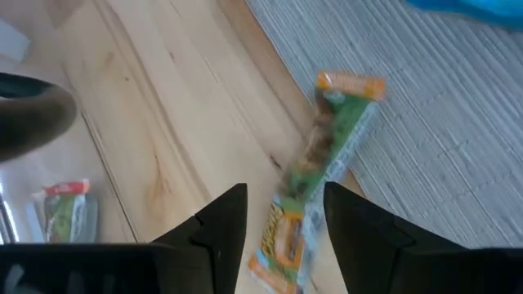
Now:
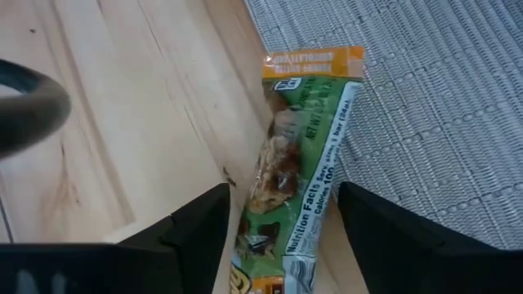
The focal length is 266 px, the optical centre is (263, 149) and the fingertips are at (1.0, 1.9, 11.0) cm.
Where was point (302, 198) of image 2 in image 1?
[326, 169]
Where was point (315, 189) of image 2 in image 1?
[335, 165]
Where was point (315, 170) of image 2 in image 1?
[338, 152]
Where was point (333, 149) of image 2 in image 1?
[353, 141]
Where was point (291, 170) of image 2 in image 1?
[322, 152]
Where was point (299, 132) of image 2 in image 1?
[333, 127]
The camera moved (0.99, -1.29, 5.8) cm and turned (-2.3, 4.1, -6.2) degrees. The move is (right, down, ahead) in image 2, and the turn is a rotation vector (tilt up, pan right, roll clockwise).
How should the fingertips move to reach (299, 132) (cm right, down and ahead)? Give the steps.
Match in image 1: (333, 127)
Lens distortion: too large to triangulate
Estimated depth ≈ 9.5 cm
Right of the camera = (x - centre x) · depth / focal length = (299 - 263) · 9.5 / 266 = 1.3 cm
Down from the camera = (y - centre y) · depth / focal length = (132 - 149) · 9.5 / 266 = -0.6 cm
From the fingertips = (right, down, depth) - fingertips = (1.3, -0.6, 9.5) - (1.0, 1.9, 11.0) = (0.3, -2.5, -1.5) cm
Would closing now pinch that exact spot? no
